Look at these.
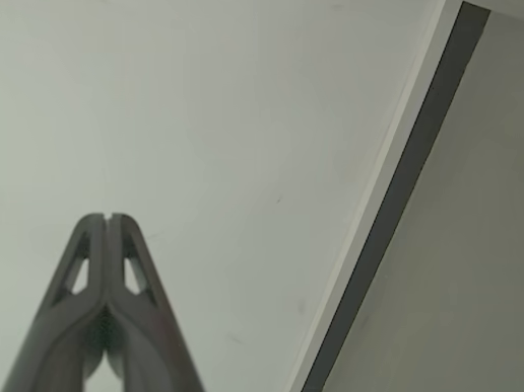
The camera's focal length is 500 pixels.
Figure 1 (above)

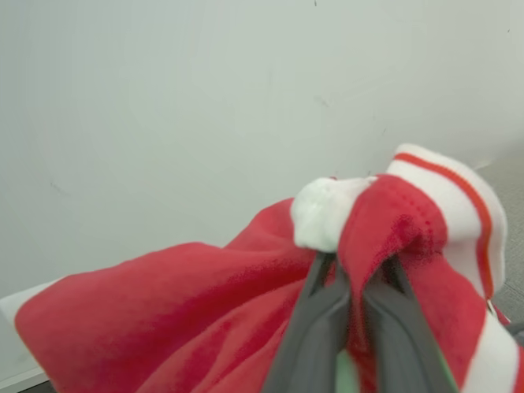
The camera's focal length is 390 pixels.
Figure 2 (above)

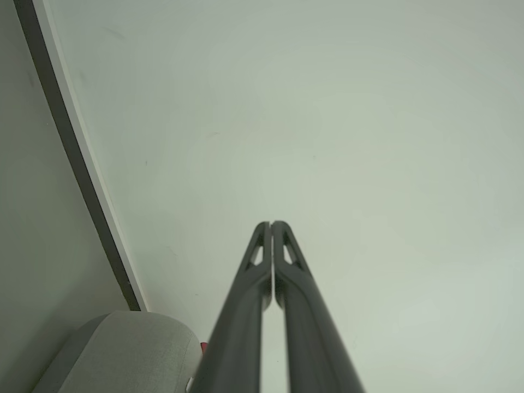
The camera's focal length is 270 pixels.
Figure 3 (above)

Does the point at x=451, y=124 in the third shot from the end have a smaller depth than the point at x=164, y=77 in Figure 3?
No
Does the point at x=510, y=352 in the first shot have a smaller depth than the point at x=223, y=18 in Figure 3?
No
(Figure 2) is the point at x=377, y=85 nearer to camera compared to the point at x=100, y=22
No
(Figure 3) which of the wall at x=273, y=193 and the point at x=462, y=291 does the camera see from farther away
The point at x=462, y=291
